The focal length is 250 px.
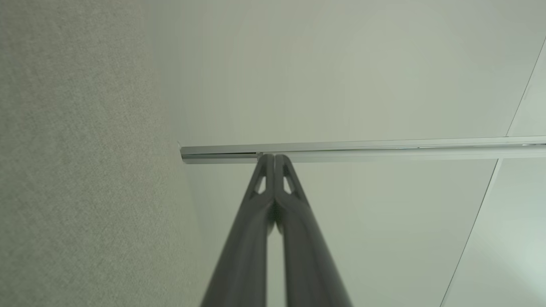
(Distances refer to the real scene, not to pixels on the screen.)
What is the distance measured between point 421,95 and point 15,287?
74.1cm

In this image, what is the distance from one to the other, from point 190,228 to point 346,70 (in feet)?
1.630

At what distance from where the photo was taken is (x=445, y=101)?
2.007ft

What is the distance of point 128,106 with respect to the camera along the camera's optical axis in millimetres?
273

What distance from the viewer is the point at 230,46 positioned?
61.2 cm

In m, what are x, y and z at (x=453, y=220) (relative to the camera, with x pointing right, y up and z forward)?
(0.583, -0.218, 0.776)

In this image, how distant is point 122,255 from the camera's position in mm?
246

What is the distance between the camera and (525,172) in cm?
68.9

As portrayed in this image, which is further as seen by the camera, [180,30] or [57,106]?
[180,30]

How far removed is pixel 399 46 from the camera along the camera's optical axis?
563 millimetres

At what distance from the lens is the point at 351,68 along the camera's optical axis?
59.8 cm

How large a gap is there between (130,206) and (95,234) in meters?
0.053

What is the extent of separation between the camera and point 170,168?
14.71 inches

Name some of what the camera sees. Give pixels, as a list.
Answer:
- metal rail (385, 150)

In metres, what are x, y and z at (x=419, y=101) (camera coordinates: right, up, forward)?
(0.375, 0.133, 0.615)

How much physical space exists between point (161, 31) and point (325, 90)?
1.438 ft

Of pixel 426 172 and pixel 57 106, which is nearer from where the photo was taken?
pixel 57 106

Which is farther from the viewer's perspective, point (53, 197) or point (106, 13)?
point (106, 13)
